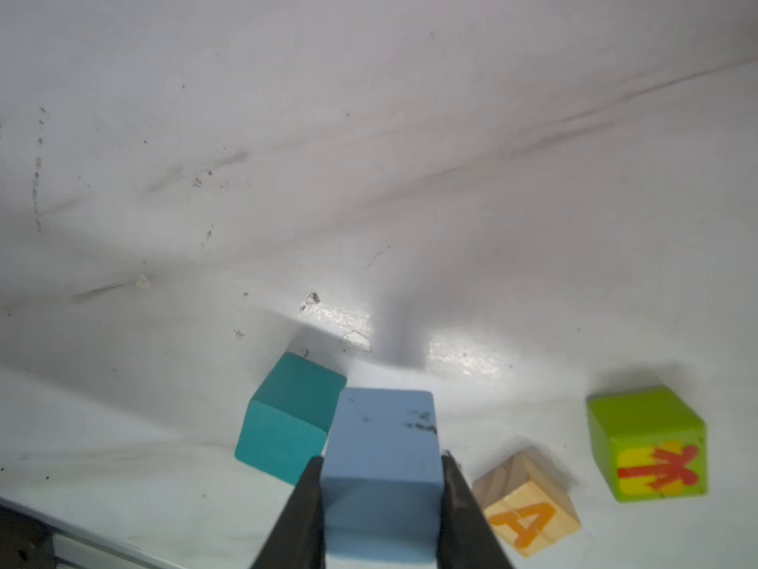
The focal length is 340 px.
**Question:** how wide would u say the light-blue cube located at [381, 476] is
Give it in centimetres. Answer in a sentence.
**Answer:** The estimated width of the light-blue cube located at [381, 476] is 2.9cm.

**Question:** Which one's nearer, the light-blue cube located at [381, 476] or the teal cube located at [288, 419]? Answer in a sentence.
**Answer:** Of the light-blue cube located at [381, 476] and the teal cube located at [288, 419], the camera is closer to the light-blue cube.

